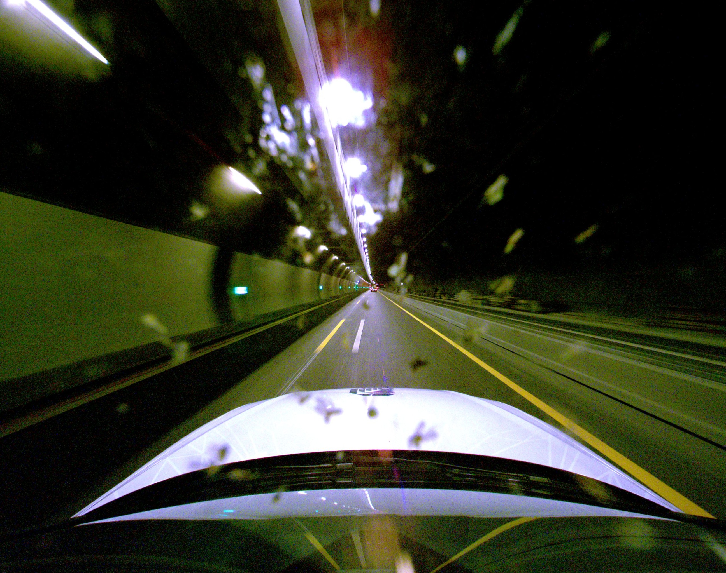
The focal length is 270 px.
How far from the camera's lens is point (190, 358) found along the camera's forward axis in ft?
19.4

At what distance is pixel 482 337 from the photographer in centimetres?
800

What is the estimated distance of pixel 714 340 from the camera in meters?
7.26

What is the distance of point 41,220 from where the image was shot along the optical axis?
490cm

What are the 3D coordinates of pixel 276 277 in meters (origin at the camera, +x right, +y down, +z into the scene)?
(-5.85, -0.44, 17.28)

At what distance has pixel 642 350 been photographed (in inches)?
250

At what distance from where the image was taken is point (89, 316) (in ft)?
19.2

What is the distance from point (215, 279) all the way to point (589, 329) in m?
13.9

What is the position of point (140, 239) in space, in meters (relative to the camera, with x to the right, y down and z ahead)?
(-5.85, -1.16, 7.00)

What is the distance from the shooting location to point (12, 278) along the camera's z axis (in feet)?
15.1

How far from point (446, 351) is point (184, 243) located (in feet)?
27.7

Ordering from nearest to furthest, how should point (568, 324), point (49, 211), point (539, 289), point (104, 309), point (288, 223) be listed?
point (49, 211) < point (104, 309) < point (568, 324) < point (288, 223) < point (539, 289)

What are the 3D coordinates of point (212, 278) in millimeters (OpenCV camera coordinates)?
(-5951, -253, 10374)

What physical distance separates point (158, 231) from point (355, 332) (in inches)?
248

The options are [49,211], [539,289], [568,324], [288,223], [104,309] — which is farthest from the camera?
[539,289]

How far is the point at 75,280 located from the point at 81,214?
133cm

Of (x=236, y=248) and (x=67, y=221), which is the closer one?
(x=67, y=221)

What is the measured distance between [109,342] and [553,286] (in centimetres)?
1962

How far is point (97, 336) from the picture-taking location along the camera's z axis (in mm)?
5857

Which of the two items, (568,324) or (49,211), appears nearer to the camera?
(49,211)

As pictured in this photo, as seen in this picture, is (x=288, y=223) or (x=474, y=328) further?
(x=288, y=223)

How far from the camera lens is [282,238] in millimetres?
15488

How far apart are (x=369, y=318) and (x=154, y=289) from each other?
818 centimetres
